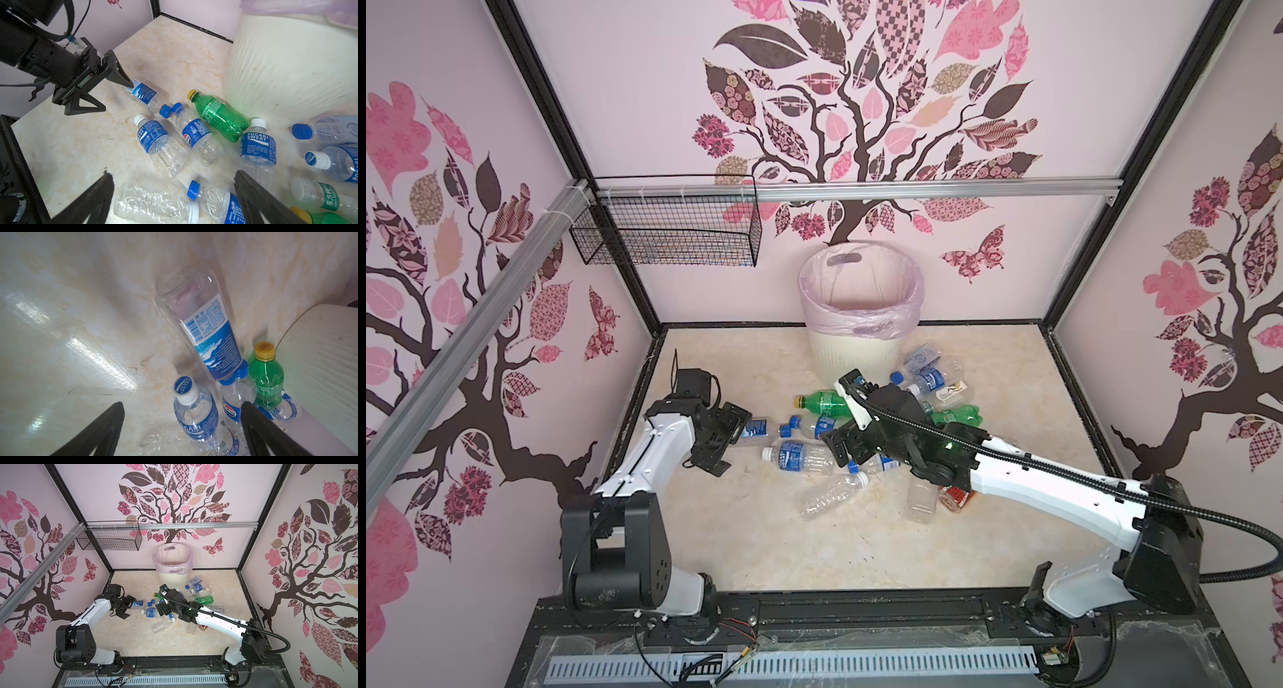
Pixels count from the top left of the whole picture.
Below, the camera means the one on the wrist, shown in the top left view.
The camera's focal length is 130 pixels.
Q1. How far to the side of the end effector does the cloud-label bottle at pixel [143, 93] lie? Give it in centimetres.
A1. The off-center distance of the cloud-label bottle at pixel [143, 93] from the gripper centerline is 7.9 cm to the left.

Q2. Robot, how far forward along the approach axis is the cloud-label bottle at pixel [143, 93] from your fingertips? Give it in centimetres.
A2. The forward distance from the fingertips along the gripper's axis to the cloud-label bottle at pixel [143, 93] is 25.7 cm.

